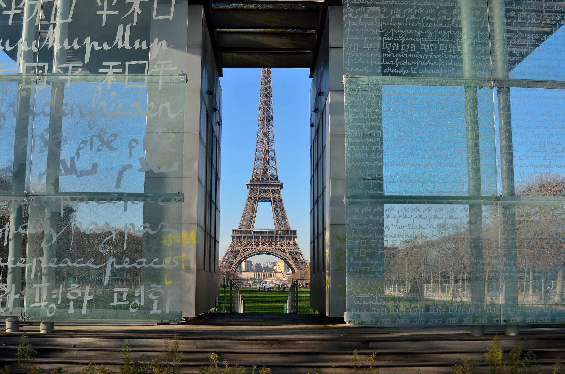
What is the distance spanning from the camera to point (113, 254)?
20.5 feet

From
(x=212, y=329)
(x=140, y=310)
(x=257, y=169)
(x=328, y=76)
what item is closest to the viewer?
(x=140, y=310)

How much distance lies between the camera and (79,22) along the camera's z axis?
6.65 m

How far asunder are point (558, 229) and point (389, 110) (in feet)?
9.37

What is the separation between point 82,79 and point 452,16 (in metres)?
5.35

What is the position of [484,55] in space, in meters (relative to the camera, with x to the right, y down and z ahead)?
(2.91, -1.90, 6.81)

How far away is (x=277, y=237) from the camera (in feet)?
182

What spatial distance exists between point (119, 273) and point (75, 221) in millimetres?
916

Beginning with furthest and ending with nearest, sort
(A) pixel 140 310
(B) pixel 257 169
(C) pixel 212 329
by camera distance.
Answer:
(B) pixel 257 169 → (C) pixel 212 329 → (A) pixel 140 310

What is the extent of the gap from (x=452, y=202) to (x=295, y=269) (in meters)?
47.3

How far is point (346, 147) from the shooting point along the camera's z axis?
6.56 metres

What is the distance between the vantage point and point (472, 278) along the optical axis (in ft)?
21.1

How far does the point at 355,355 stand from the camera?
5070 millimetres

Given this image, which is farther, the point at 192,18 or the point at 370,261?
the point at 192,18

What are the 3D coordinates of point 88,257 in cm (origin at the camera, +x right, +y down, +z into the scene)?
(-255, 93, 625)

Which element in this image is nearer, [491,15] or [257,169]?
[491,15]

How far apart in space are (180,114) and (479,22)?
4.51 m

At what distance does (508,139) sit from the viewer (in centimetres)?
666

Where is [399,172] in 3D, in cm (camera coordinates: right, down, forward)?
(162, -20, 657)

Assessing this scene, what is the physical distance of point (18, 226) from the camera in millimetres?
6316

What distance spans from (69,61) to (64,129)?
3.18 feet

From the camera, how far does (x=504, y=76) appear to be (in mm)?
6750

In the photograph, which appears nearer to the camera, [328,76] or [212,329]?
[212,329]
